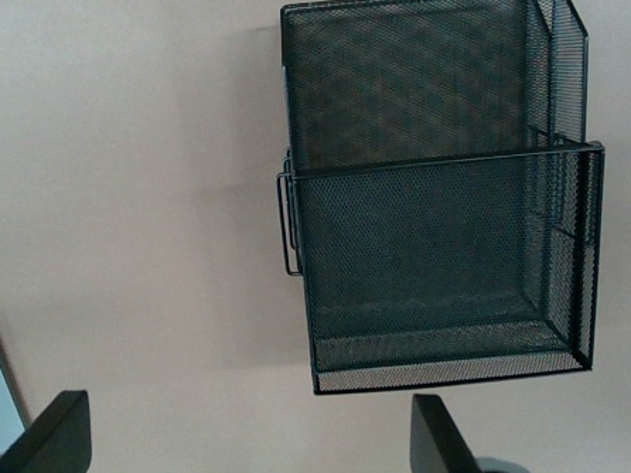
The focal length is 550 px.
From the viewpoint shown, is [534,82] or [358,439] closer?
[534,82]

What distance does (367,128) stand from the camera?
0.568 m

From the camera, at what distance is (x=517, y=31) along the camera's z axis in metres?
0.544

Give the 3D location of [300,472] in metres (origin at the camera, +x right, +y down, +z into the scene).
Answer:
(-0.019, 0.296, 0.703)

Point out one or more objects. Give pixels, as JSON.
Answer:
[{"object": "mesh basket", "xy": [439, 187]}]

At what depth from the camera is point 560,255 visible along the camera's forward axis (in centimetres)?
52.2

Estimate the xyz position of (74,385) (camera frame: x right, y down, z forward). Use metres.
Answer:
(-0.289, 0.179, 0.651)

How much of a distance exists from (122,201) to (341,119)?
0.824 feet

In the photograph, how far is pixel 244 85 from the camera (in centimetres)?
55.1

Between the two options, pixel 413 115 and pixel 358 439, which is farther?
pixel 358 439

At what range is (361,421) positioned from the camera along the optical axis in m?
0.683

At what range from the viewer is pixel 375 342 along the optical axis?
1.826 ft

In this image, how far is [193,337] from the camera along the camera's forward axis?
63.8 centimetres

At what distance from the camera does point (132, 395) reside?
2.161 feet

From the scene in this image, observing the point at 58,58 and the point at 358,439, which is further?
the point at 358,439

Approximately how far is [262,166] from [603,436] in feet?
1.770

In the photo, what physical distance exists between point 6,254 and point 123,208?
0.146 m

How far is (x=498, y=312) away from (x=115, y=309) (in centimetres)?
43.0
